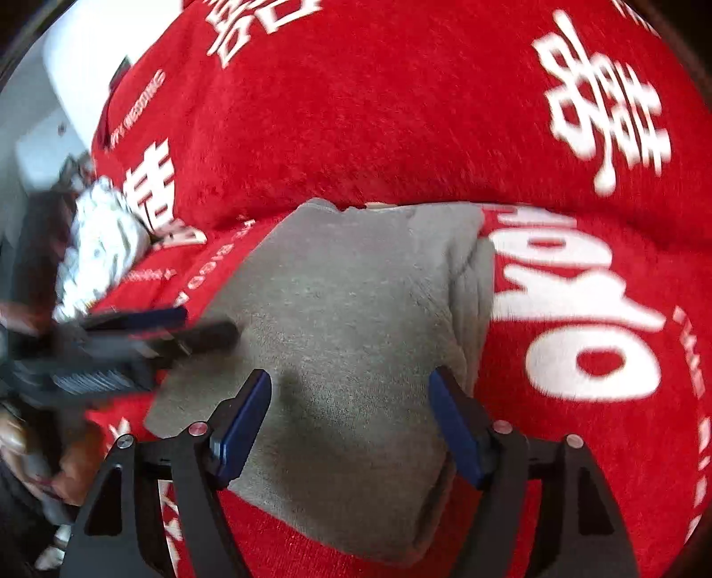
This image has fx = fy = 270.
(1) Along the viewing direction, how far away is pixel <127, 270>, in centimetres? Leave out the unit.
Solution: 55.4
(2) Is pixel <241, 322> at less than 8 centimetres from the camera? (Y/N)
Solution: N
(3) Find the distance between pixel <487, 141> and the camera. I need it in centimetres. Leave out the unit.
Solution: 21.4
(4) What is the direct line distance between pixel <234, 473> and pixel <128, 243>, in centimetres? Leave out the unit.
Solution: 76.5
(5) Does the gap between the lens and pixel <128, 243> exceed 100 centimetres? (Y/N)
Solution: N
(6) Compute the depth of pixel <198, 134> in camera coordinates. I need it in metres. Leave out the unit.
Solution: 0.371
